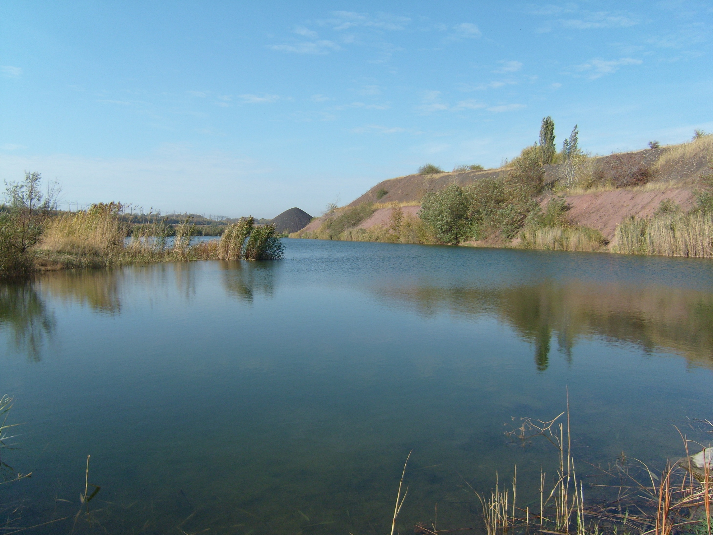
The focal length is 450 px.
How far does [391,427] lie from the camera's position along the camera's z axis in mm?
3416

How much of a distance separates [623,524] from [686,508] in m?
0.48

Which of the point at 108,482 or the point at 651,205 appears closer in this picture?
the point at 108,482

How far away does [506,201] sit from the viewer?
31.3 m

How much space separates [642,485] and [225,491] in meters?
2.47

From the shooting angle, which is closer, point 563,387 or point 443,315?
point 563,387

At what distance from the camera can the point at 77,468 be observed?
289 centimetres

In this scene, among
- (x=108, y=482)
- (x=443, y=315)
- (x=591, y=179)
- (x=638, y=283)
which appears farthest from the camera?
(x=591, y=179)

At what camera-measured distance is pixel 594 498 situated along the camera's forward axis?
2.56 m

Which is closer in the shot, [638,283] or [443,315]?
[443,315]

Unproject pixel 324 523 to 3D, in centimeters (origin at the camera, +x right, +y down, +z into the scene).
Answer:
(-17, 135, 236)

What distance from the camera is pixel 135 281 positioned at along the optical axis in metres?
12.0

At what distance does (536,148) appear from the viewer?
39.1m

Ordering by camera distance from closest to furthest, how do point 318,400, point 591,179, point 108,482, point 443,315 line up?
1. point 108,482
2. point 318,400
3. point 443,315
4. point 591,179

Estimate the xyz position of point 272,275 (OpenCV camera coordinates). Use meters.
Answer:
(-2.65, 0.25, 14.05)

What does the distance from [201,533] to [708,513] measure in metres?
2.42

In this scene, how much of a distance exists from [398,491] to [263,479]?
2.70 ft

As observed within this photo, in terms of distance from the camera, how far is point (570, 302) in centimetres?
875

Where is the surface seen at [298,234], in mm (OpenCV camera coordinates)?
(-7436, -4138, 57000)

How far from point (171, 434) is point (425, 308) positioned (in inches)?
218

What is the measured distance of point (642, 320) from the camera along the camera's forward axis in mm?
7133

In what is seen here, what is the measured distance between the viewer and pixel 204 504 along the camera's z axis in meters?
2.51

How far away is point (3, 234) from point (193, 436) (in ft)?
34.4
